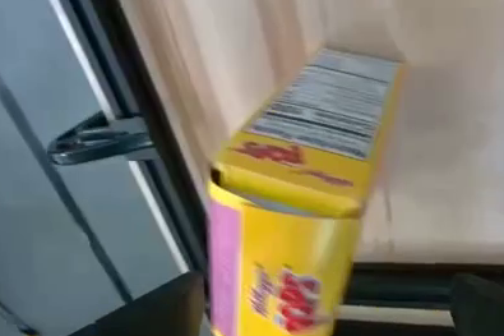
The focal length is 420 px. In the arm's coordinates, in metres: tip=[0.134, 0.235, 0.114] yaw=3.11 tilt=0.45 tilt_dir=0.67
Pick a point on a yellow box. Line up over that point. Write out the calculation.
Yellow box: pixel (299, 230)
Spot straight below the gripper: (340, 275)
Offset right in the picture ~ -0.011 m
Offset up in the picture ~ 0.016 m
Picture right, in the arm's axes = (cos(yaw), sin(yaw)) = (cos(3.11), sin(3.11)) = (-1.000, 0.032)
Picture up, in the arm's axes = (-sin(yaw), cos(yaw)) = (-0.032, -1.000)
Move = offset right * picture right + offset up * picture up = -0.011 * (-1.000, 0.032) + 0.016 * (-0.032, -1.000) = (0.010, -0.016) m
Target = tip + move = (0.134, 0.235) + (0.010, -0.016) = (0.144, 0.219) m
Length of the move = sqrt(0.010**2 + (-0.016)**2) = 0.019 m
Lined up before moving (within 0.02 m)? 0.019 < 0.02, so yes
